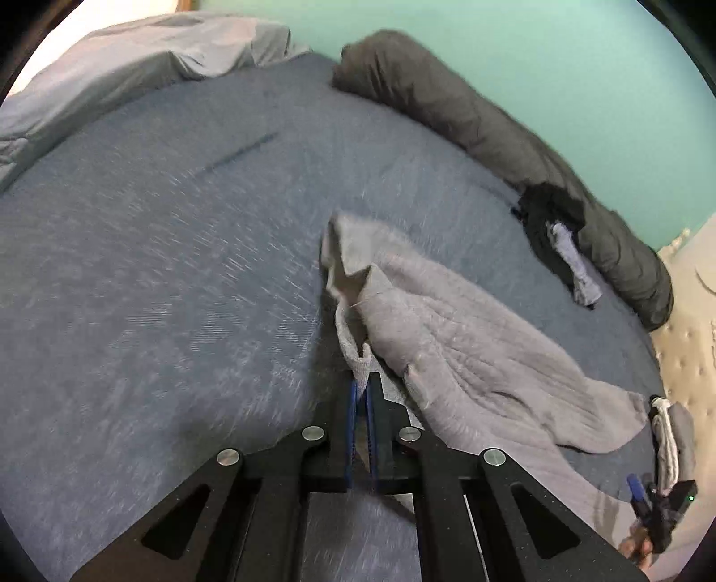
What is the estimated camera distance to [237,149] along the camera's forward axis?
1.025ft

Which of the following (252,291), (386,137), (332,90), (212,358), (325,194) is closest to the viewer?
(212,358)

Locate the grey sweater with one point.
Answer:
(452, 353)

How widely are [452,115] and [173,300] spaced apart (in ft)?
2.600

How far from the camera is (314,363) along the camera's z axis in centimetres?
21.0

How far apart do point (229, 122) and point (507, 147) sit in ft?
2.444

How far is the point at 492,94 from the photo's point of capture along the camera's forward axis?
71.5 centimetres

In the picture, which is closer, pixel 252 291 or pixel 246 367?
pixel 246 367

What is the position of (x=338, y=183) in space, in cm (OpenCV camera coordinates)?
(-3.0, -16.8, 35.7)

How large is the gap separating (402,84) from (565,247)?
0.641 metres

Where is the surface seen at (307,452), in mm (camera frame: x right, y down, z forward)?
(-16, 46, 76)

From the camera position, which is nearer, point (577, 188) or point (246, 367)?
point (246, 367)

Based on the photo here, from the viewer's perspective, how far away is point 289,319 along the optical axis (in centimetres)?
22.0

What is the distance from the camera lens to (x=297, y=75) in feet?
1.937

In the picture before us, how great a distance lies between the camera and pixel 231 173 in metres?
0.281

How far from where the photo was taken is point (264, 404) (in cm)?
17.7

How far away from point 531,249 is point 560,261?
0.455ft

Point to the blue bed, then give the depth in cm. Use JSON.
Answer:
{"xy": [179, 268], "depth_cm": 19.6}

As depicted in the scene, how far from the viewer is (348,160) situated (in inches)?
15.99
